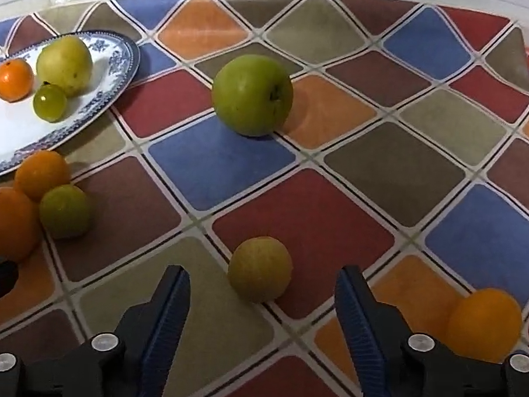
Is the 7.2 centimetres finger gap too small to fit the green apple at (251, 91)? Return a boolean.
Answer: false
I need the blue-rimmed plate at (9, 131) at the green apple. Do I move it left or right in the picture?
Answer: right
